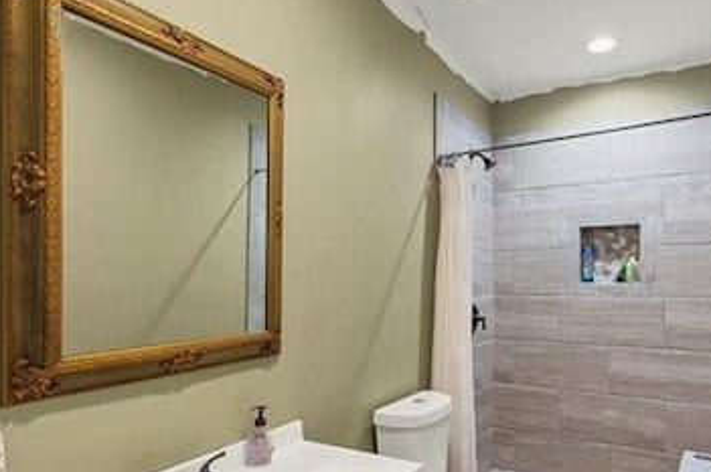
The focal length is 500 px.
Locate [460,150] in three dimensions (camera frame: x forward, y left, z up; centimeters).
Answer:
(291, -64, 49)

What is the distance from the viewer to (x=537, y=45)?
8.73ft

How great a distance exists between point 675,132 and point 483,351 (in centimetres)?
174

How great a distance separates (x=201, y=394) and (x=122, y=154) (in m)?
0.64

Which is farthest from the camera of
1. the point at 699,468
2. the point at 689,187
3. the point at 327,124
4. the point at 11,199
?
the point at 689,187

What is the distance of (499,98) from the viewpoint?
3.40 meters

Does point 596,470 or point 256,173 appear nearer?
point 256,173

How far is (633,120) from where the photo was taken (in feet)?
9.56

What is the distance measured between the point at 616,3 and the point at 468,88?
101cm

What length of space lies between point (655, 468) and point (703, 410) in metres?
0.45

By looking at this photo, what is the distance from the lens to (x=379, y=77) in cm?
219

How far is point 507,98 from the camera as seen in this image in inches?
133

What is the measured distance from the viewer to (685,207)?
2.67 meters

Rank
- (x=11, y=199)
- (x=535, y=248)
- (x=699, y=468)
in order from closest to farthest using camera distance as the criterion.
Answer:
(x=11, y=199)
(x=699, y=468)
(x=535, y=248)

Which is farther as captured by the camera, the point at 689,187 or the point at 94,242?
the point at 689,187

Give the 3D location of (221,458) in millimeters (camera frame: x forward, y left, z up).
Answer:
(1398, 351, -612)

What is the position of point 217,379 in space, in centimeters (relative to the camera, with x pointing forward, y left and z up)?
(145, 37, -41)

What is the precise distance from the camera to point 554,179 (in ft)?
10.2

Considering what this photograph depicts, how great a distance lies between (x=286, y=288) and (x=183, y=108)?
0.61 metres

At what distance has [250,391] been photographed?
5.03 ft

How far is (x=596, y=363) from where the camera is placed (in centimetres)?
287

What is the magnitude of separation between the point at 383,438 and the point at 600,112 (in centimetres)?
239
